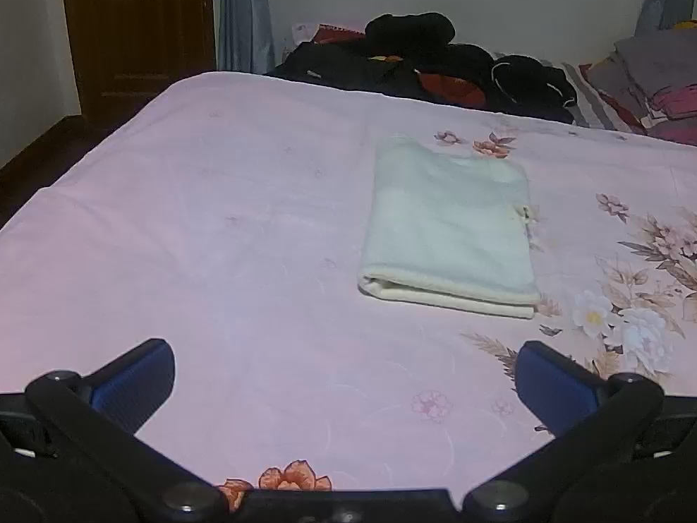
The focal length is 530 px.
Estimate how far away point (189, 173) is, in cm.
66.2
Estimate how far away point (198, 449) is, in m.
0.355
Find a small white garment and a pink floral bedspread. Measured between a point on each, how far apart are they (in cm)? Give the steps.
Small white garment: pixel (448, 236), depth ≈ 58.2 cm
Pink floral bedspread: pixel (212, 227), depth ≈ 58.2 cm
Difference across the image ≈ 26.6 cm
Depth difference = 58.2 - 58.2 = 0.0 cm
Straight-line distance = √(difference across the image² + depth difference²) = √(26.6² + 0.0²) = 26.6 cm
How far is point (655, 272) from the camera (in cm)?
54.9
